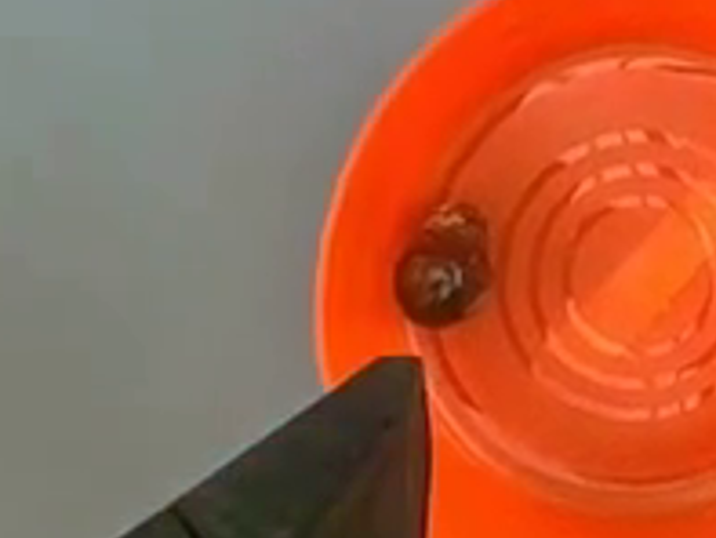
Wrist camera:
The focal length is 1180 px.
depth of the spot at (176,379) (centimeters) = 23.5
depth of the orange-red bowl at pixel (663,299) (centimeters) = 22.5
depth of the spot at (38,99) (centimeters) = 23.1
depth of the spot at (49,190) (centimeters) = 23.3
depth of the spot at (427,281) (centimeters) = 21.1
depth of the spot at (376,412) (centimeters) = 9.1
